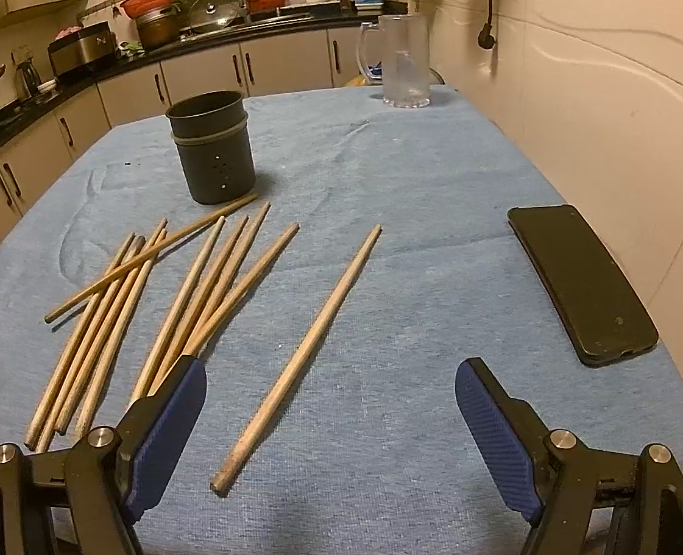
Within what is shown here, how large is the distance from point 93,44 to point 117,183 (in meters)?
1.417

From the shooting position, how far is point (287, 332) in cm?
24.1

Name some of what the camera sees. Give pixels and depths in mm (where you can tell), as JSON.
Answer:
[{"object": "single chopstick", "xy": [303, 349], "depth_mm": 222}, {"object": "black phone", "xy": [580, 284], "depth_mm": 239}, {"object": "clear jug", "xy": [401, 64]}]

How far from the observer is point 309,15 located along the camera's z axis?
1.441 m

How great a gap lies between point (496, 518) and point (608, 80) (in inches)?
19.89

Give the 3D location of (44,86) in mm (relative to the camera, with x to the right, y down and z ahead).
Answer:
(-1446, -910, 1205)

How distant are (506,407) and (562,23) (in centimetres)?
59.8

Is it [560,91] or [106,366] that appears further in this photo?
[560,91]

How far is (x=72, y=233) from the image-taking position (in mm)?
355

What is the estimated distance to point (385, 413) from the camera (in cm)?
19.5

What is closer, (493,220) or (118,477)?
(118,477)

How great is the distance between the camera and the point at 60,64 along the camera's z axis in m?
1.151

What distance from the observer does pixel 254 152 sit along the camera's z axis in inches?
17.79

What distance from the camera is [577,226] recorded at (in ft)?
0.927

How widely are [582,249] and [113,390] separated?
0.369 m

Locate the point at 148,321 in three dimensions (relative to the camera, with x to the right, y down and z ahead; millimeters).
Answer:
(-144, 34, 253)

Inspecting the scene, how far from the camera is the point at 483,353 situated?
0.716ft

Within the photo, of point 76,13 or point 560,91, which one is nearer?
point 560,91
